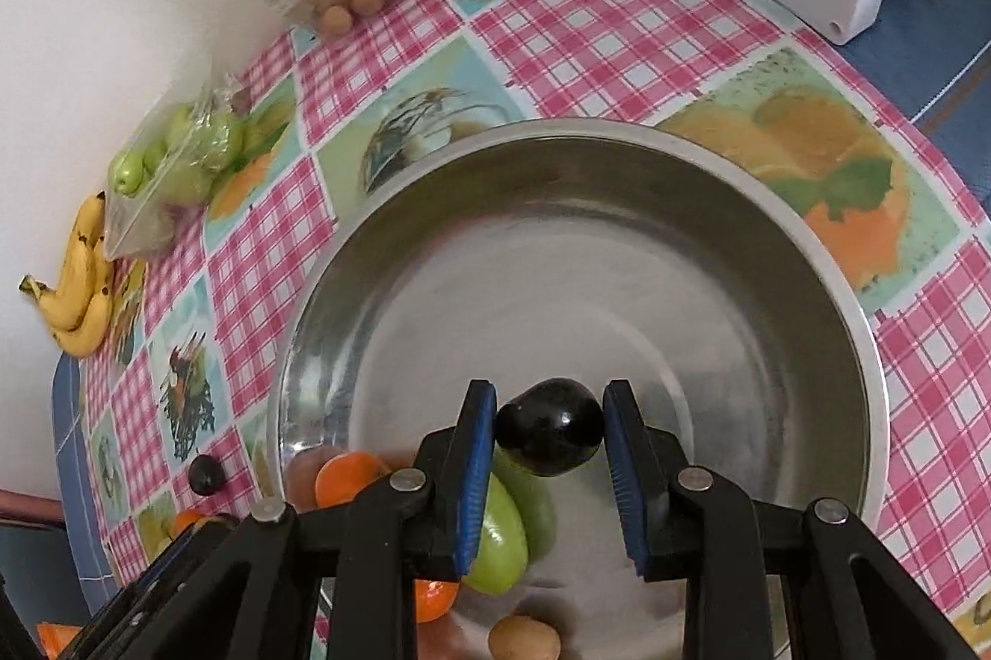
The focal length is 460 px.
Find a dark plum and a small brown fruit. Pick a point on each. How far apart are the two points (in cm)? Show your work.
Dark plum: at (550, 427), depth ≈ 10.4 cm
Small brown fruit: at (524, 644), depth ≈ 12.1 cm
Difference across the image ≈ 9.3 cm
Depth difference = 12.1 - 10.4 = 1.7 cm
Straight-line distance = √(difference across the image² + depth difference²) = √(9.3² + 1.7²) = 9.5 cm
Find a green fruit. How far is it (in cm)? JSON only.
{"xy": [501, 536], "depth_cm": 13.0}
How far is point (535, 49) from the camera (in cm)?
21.1
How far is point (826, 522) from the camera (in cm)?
6.0
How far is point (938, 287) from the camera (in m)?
0.12
